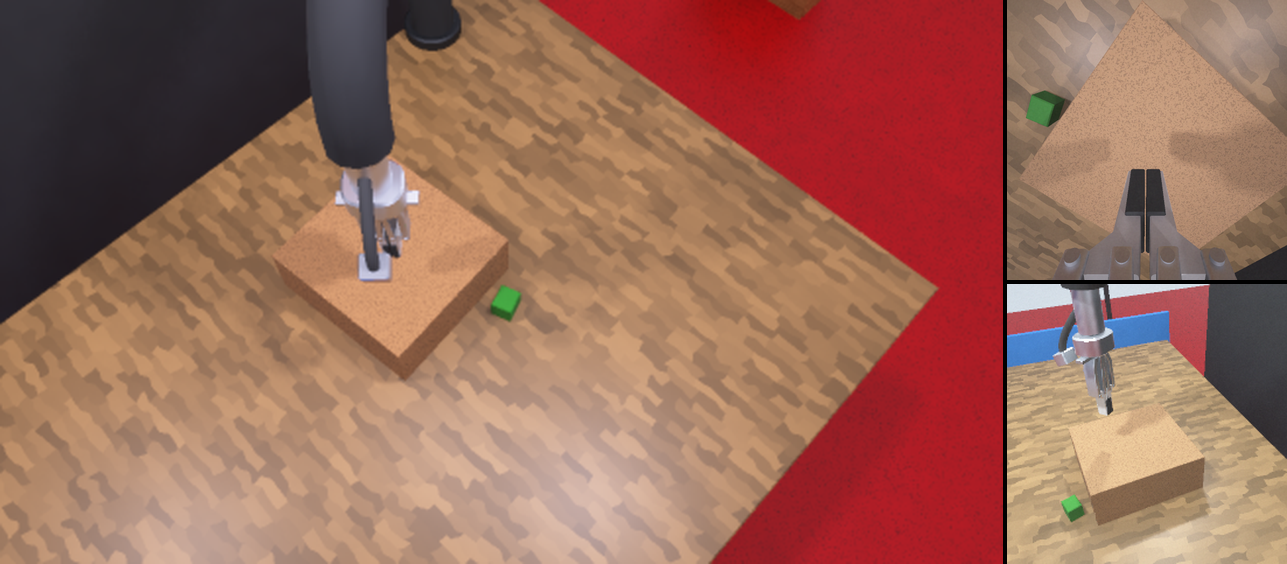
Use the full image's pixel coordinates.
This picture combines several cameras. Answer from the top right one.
distance gripper fingertips→the block at x=1045, y=108, in cm? Number only.
Answer:
17
I need the distance from the fingertips to the box at x=1165, y=131. Answer in cm. Number only.
Answer:
7
